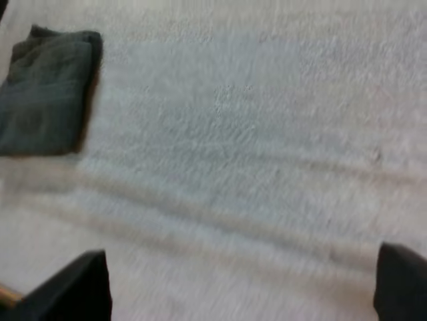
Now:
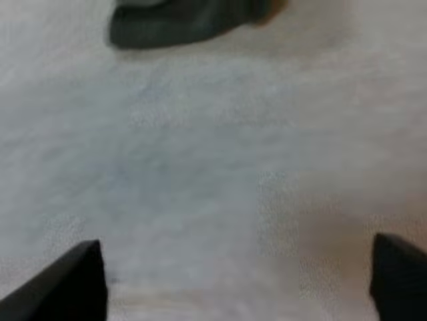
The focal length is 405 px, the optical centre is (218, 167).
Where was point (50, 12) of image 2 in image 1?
out of view
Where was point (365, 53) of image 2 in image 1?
out of view
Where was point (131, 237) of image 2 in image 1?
[388, 103]
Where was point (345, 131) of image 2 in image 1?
out of view
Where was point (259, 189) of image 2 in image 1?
out of view
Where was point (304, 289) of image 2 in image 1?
out of view
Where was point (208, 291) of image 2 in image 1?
out of view
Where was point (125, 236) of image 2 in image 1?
[381, 101]
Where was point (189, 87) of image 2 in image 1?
out of view
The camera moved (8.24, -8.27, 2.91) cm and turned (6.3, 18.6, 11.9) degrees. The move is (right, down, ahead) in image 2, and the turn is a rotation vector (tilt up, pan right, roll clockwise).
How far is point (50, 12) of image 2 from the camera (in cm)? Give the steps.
Same point in image 1: out of view, so can't triangulate
Depth by eye ≈ 39.5 cm
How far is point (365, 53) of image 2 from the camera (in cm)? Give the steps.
Same point in image 1: out of view, so can't triangulate
Depth by eye ≈ 31.1 cm
